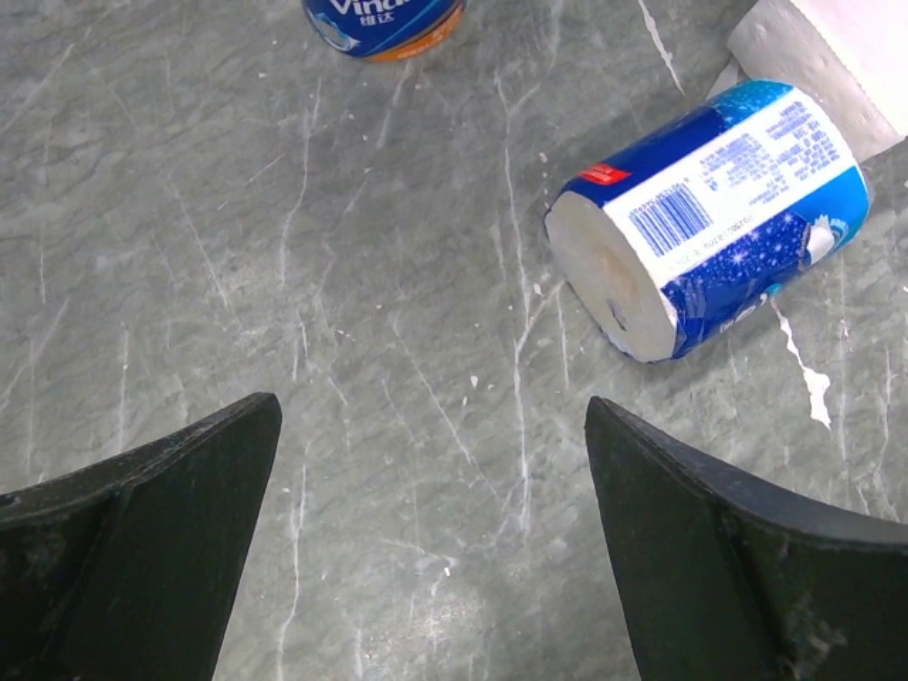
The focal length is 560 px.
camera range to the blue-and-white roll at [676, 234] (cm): 23.6
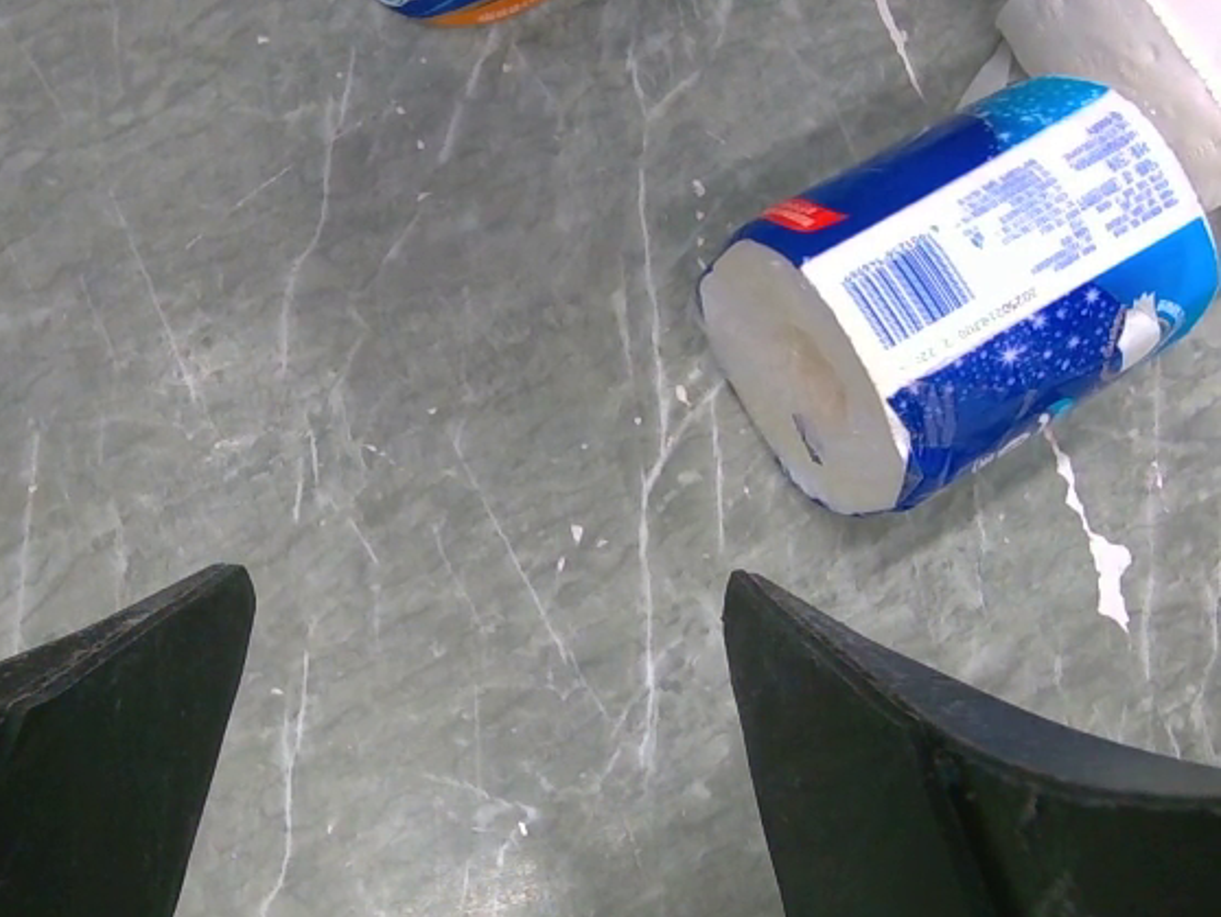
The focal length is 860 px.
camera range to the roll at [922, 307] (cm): 23.1
